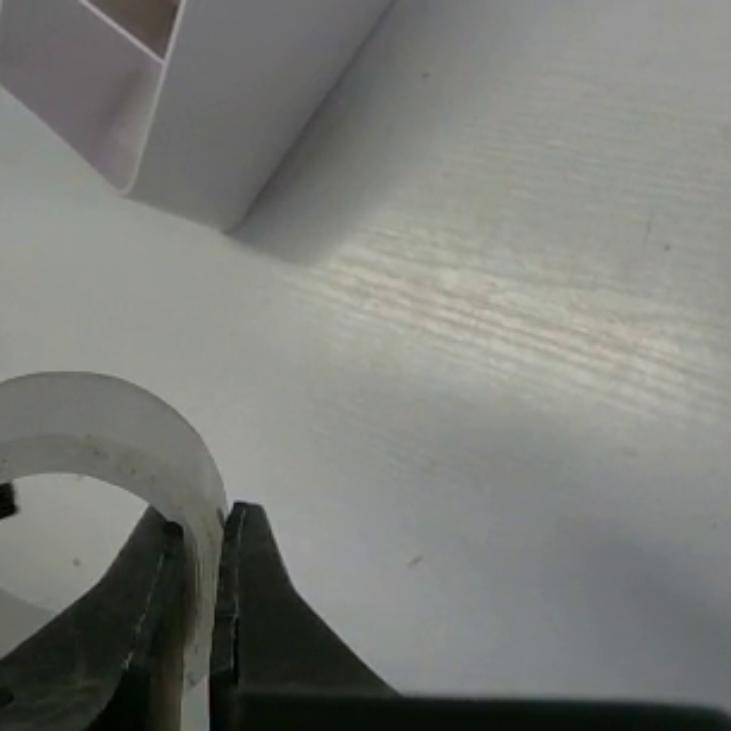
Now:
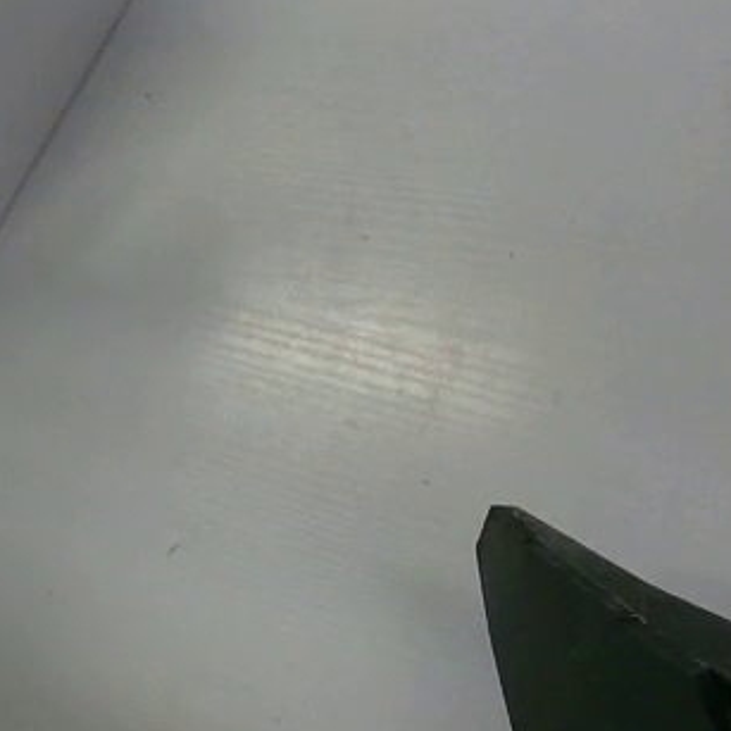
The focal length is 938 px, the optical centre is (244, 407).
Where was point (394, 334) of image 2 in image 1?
[691, 358]
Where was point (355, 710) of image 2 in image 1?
out of view
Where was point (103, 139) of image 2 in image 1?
[372, 120]
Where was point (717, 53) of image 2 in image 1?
out of view
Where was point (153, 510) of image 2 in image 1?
[396, 518]
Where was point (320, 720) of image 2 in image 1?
out of view
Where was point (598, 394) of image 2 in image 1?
out of view
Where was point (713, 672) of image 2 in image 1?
on the gripper
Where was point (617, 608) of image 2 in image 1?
on the gripper
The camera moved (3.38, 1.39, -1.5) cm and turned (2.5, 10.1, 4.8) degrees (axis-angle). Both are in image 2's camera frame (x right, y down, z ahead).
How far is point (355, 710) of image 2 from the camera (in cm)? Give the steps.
Match in image 1: out of view, so can't triangulate
Depth by eye ≈ 32.6 cm
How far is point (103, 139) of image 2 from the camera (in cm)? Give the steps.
Match in image 1: (372, 120)
Lens distortion: small
With the camera's turn undone = (372, 120) rotated by (-2.5, -10.1, -4.8) degrees = (183, 163)
Shift in x = 183 - 103 = 80 px
Pixels from centre = 183 - 244 = -61 px
Depth = (focal length × move right - pixels from centre × move ahead) / shift = (938 × 3.38 - (-61) × (-1.5)) / 80 = (3170.44 - 91.5) / 80 = 3078.94 / 80 = 38.5 cm
